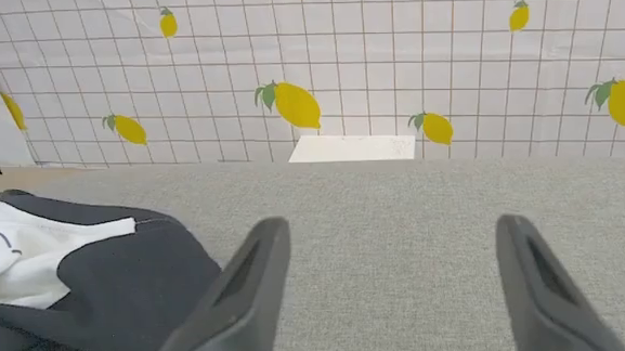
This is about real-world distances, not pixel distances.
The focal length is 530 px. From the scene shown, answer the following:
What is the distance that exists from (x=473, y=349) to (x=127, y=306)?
174 millimetres

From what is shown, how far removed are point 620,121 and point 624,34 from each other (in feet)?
0.513

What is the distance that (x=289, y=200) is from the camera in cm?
41.0

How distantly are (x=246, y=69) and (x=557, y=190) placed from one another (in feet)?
2.258

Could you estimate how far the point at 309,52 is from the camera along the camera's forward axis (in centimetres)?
93.0

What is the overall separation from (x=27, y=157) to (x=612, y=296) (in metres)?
1.166

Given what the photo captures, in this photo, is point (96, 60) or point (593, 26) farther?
point (96, 60)

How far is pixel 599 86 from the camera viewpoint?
855mm

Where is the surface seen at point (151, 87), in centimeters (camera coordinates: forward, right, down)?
(102.2, -29.5, -16.3)

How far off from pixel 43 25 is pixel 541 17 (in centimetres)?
85.7

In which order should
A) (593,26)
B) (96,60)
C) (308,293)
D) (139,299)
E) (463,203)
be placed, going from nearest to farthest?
1. (139,299)
2. (308,293)
3. (463,203)
4. (593,26)
5. (96,60)

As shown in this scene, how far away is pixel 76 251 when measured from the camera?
27.3 cm

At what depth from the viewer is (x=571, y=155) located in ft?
3.042

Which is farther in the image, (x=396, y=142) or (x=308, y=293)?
(x=396, y=142)

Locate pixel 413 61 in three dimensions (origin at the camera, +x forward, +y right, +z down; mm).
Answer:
(902, 173, -197)

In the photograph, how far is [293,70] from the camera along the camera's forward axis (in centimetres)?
95.3

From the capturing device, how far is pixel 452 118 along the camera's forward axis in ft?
3.081

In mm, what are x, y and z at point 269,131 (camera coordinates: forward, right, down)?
(1025, -80, -83)

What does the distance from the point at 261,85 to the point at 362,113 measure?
0.617 feet

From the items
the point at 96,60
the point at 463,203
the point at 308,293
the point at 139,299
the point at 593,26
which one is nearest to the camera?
the point at 139,299

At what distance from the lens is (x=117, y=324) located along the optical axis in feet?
0.855

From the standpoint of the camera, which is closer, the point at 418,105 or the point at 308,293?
the point at 308,293

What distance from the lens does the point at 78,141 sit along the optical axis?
43.94 inches
